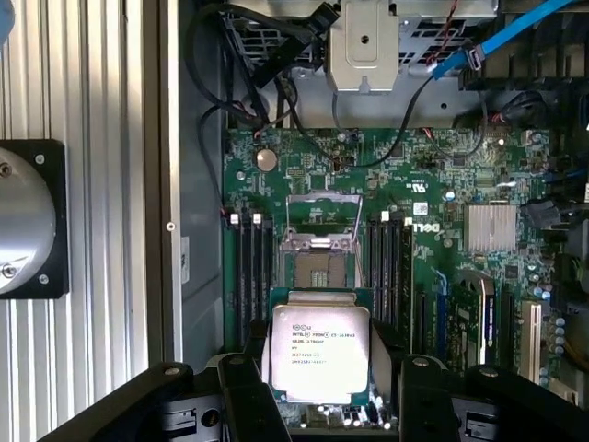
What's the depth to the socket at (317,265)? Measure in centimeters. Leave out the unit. 34.0
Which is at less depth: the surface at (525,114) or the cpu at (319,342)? cpu at (319,342)
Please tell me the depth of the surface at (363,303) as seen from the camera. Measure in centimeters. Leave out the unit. 15.2
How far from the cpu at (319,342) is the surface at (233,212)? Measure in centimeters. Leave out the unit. 22.0
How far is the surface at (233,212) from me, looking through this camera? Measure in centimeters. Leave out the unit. 34.4
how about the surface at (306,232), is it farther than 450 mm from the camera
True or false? False
